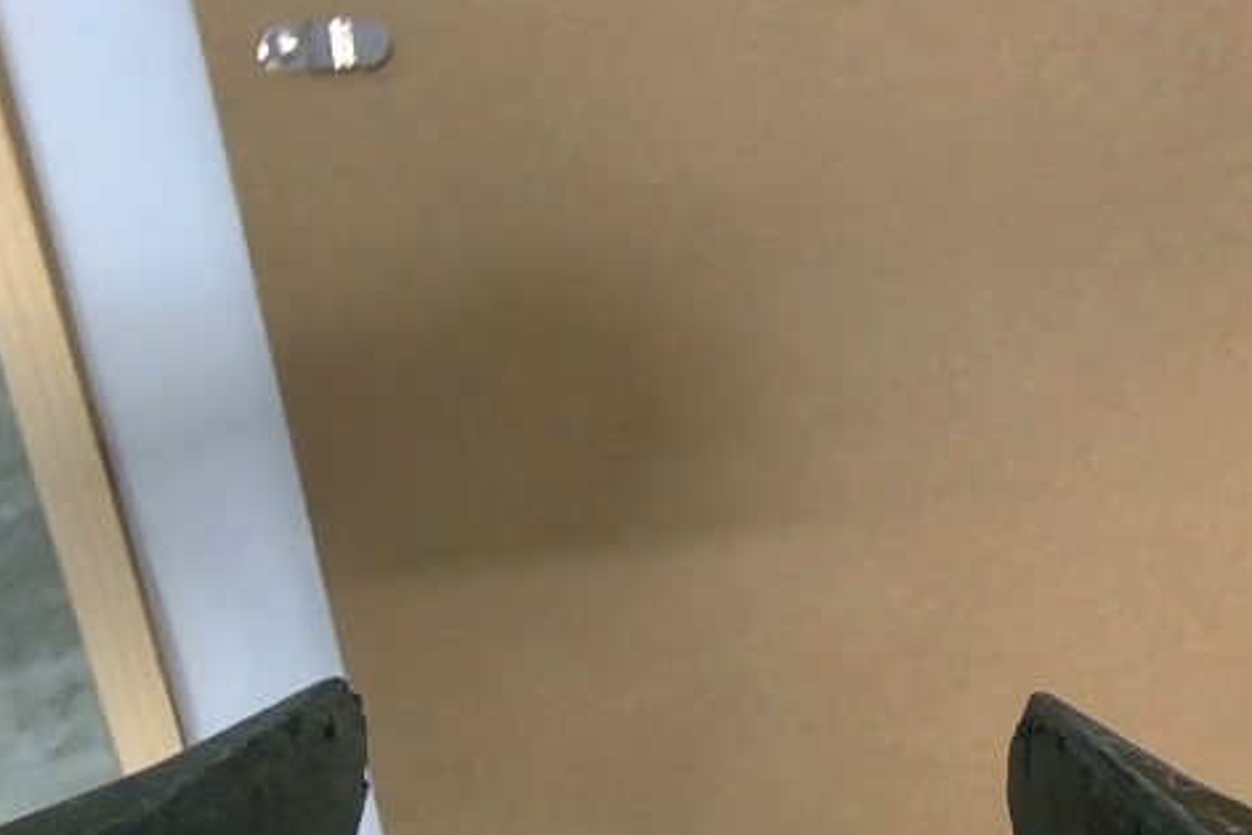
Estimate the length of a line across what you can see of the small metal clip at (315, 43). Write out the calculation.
Physical size ≈ 2.3 cm
Opposite edges: (259, 43), (389, 43)
Apparent size = 389 − 259 = 130 px
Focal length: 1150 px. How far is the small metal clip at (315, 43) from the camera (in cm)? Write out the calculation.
Distance = focal length × physical size ÷ apparent size = 1150 × 2.3 ÷ 130 = 20.3 cm
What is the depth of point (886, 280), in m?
0.236
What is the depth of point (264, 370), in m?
0.312
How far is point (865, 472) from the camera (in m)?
0.251
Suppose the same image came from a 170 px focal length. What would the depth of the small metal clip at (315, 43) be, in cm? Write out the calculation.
Distance = focal length × physical size ÷ apparent size = 170 × 2.3 ÷ 130 = 3.0 cm
